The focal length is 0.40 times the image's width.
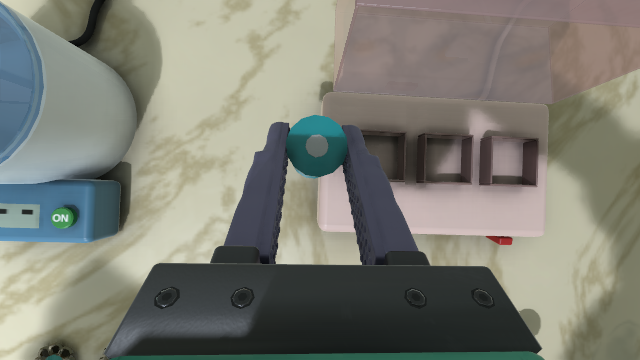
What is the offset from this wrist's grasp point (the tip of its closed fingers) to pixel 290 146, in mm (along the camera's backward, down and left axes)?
(30, 10, 12)

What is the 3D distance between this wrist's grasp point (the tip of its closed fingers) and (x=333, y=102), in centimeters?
8.9

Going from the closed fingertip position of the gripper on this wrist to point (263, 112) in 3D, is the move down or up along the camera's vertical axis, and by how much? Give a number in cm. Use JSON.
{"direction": "up", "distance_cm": 4.3}

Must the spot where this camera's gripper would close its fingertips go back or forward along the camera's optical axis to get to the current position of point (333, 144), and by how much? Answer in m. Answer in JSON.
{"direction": "back", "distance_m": 0.028}

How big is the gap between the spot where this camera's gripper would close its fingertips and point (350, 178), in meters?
0.05

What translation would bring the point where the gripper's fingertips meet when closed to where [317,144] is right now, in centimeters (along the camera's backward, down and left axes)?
(2.9, 0.9, -0.2)

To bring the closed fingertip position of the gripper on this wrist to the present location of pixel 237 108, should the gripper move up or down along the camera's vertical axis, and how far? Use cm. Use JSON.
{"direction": "up", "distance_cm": 4.7}

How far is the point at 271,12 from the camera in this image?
279 mm

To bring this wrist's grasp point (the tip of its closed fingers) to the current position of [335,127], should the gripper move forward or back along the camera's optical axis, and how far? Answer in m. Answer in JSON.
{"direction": "back", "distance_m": 0.028}

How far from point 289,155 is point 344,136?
0.098 feet

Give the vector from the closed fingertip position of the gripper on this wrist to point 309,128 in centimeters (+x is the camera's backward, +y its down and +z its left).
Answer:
(2.9, 0.1, 0.2)

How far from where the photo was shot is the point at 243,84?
0.909ft

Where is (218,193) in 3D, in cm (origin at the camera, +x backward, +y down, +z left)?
(-27.5, 1.4, 10.4)

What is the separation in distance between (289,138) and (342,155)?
2.8 centimetres

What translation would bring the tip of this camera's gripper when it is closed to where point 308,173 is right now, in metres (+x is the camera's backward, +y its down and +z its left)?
(0.029, 0.024, 0.003)

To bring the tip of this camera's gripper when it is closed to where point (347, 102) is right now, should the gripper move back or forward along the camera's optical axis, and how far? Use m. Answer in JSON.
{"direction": "forward", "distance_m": 0.077}

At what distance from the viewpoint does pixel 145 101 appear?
10.67 inches

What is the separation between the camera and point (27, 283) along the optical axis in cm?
26.3

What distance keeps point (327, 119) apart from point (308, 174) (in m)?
0.03

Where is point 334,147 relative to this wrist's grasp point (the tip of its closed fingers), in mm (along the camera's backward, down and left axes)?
(28, 10, -11)
